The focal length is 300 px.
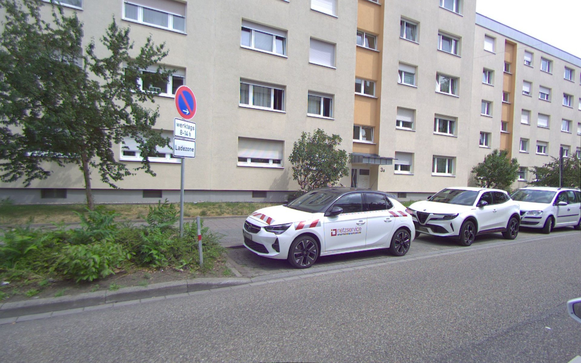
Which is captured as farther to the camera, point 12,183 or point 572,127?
point 572,127

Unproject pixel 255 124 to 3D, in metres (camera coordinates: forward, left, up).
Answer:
(14.81, 1.86, 2.84)

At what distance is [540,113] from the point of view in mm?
31991

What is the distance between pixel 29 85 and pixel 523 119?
3833 centimetres

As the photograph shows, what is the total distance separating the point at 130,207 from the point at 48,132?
3482 mm

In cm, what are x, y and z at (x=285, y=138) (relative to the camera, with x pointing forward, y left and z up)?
(1559, 37, 228)

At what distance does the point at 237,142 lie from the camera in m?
14.6

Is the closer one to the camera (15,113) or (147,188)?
(15,113)

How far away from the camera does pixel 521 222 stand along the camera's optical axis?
1052 centimetres

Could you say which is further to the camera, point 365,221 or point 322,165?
point 322,165

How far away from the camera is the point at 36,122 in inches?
366

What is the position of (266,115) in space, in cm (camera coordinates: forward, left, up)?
(1505, 131, 332)

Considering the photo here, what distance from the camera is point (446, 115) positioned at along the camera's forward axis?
70.6 feet

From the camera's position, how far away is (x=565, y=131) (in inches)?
1349

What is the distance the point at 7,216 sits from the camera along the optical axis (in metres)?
8.44

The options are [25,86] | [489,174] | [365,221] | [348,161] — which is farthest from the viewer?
[489,174]

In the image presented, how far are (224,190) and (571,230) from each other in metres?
14.1

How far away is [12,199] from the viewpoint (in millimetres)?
10864

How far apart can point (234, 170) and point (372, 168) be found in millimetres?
8943

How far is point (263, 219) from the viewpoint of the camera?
562 centimetres

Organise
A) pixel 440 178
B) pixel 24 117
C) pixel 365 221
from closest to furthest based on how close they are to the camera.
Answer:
1. pixel 365 221
2. pixel 24 117
3. pixel 440 178

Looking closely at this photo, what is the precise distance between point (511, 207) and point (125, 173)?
12757 mm

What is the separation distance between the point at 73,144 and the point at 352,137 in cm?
1386
